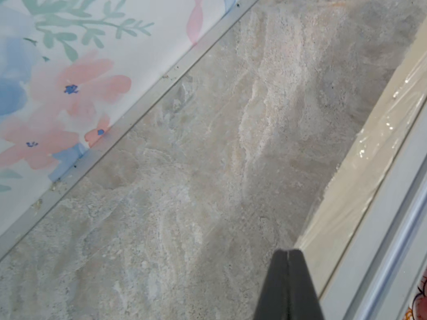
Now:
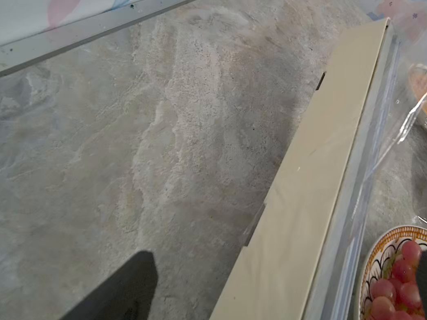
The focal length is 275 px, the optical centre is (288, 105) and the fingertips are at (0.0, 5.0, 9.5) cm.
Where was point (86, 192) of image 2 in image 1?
[215, 151]
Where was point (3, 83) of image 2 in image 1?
[173, 91]
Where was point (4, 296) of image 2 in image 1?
[185, 205]
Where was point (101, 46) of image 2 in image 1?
[217, 49]
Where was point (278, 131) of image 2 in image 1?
[359, 84]
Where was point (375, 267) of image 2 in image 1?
out of view
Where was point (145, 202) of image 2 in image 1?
[247, 156]
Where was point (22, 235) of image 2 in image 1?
[189, 176]
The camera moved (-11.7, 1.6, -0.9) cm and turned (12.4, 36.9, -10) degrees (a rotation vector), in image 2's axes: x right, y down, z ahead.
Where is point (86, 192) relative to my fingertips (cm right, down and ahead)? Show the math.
Same point in image 1: (215, 151)
Lens distortion: small
With the camera's turn undone = (215, 151) rotated by (-12.4, -36.9, 10) degrees = (-105, 221)
Disparity in x = -105 - 86 = -191 px
Pixels from centre = -105 - 288 = -393 px
Depth = (focal length * move right - pixels from centre * move ahead) / disparity = (275 * (-11.7) - (-393) * (-0.9)) / (-191) = (-3217.5 - 353.7) / (-191) = -3571.2 / (-191) = 18.7 cm
Right of the camera ≈ -13.8 cm
Down from the camera ≈ 5.6 cm
From the fingertips = (right, down, depth) - fingertips = (-13.8, 5.6, 18.7) - (0.0, 5.0, 9.5) = (-13.8, 0.6, 9.2) cm
Between the fingers? no
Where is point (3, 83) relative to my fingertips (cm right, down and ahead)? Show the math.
Same point in image 1: (173, 91)
Lens distortion: small
With the camera's turn undone = (173, 91) rotated by (-12.4, -36.9, 10) degrees = (-178, 106)
Disparity in x = -178 - 3 = -181 px
Pixels from centre = -178 - 288 = -466 px
Depth = (focal length * move right - pixels from centre * move ahead) / disparity = (275 * (-11.7) - (-466) * (-0.9)) / (-181) = (-3217.5 - 419.4) / (-181) = -3636.9 / (-181) = 20.1 cm
Right of the camera = (x - centre x) * depth / focal length = (3 - 288) * 20.1 / 275 = -20.8 cm
Down from the camera = (y - centre y) * depth / focal length = (83 - 105) * 20.1 / 275 = -1.6 cm
From the fingertips = (right, down, depth) - fingertips = (-20.8, -1.6, 20.1) - (0.0, 5.0, 9.5) = (-20.8, -6.6, 10.6) cm
Between the fingers? no
